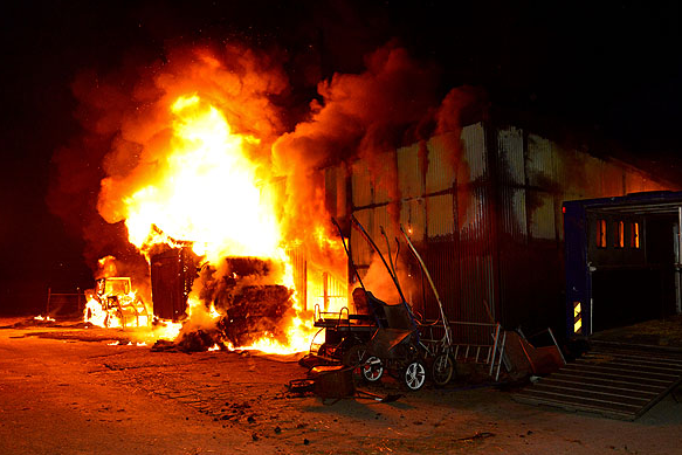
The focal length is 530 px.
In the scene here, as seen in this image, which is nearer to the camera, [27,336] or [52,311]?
[27,336]

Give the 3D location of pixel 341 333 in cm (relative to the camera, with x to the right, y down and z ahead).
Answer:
(0, 222, 1105)

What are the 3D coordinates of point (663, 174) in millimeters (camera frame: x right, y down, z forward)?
(12107, -1976, 19855)

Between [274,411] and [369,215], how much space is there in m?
8.32

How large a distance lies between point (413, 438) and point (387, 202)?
8968 millimetres

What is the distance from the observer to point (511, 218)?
41.2 feet

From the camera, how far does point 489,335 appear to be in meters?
12.0

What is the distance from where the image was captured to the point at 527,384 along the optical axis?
9718mm

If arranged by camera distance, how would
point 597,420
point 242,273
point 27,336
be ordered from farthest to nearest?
point 27,336
point 242,273
point 597,420

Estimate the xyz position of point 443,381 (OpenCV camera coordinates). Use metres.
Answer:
(1.86, 2.79, 9.56)

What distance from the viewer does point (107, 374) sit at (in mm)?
11188

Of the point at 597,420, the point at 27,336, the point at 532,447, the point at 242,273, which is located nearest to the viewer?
the point at 532,447

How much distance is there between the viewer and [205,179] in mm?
20608

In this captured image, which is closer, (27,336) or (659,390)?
(659,390)

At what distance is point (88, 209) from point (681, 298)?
32.7m

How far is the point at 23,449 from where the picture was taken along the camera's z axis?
20.0 feet

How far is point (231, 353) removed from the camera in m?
14.3

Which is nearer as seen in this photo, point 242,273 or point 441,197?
point 441,197

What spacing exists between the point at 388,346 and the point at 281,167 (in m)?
10.0

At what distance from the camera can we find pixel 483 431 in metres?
6.91

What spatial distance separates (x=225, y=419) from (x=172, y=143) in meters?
15.1

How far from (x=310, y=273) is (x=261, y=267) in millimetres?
1805

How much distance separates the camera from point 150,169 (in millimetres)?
22020
